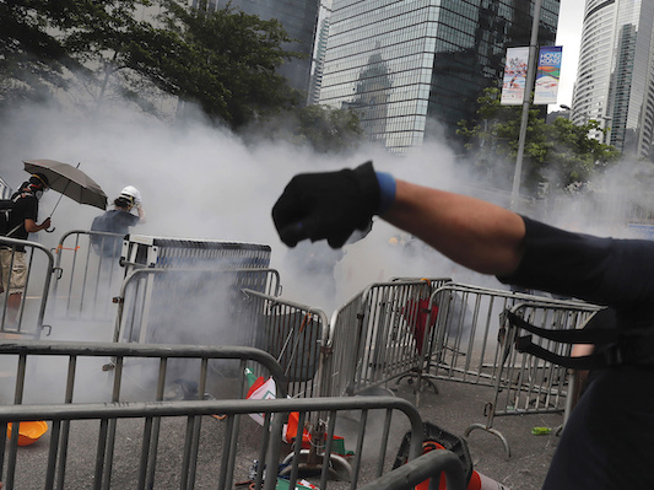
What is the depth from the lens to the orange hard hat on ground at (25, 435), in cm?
350.7
